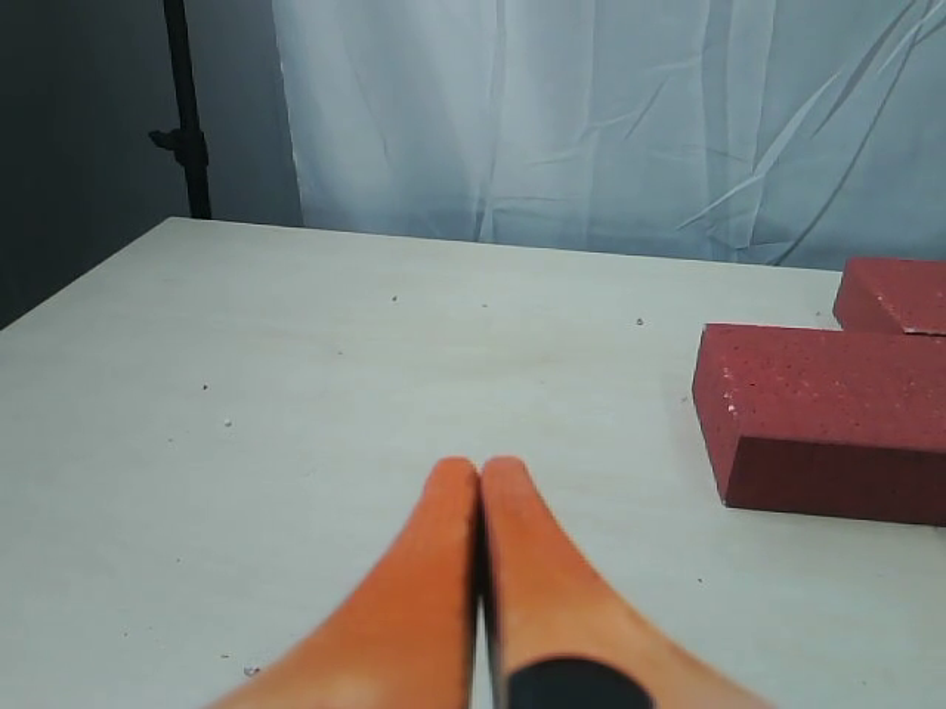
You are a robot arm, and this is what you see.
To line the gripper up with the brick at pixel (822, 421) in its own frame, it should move 18.0cm right and 11.1cm down.
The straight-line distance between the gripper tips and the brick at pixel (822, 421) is 31.8cm.
